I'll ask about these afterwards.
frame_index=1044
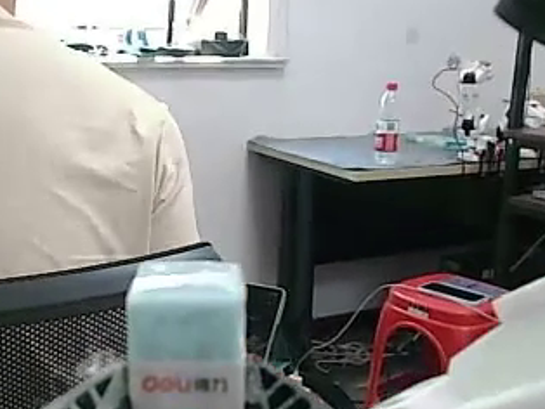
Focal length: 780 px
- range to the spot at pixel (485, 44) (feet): 9.5
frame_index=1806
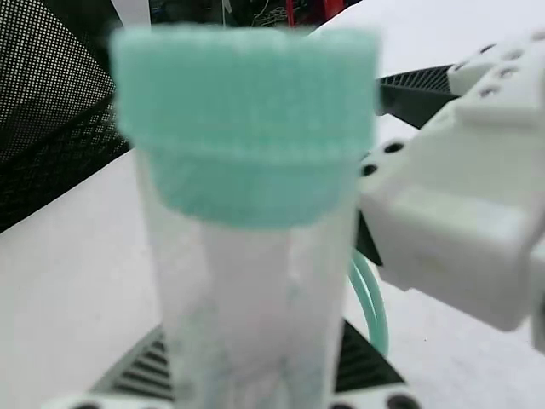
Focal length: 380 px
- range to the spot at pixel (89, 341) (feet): 0.9
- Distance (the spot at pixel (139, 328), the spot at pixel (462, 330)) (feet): 0.7
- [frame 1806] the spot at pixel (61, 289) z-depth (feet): 0.9
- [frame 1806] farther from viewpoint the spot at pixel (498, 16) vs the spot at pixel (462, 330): spot at pixel (498, 16)
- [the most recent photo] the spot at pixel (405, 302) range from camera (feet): 0.8
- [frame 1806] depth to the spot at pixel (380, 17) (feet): 1.5
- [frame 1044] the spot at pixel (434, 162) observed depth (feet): 7.1
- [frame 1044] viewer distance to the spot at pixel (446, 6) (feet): 9.2
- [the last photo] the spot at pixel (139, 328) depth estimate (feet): 0.8
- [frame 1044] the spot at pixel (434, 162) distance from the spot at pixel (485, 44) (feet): 3.0
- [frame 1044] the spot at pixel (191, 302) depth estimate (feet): 0.4
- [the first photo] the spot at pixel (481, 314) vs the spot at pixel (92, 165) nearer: spot at pixel (92, 165)
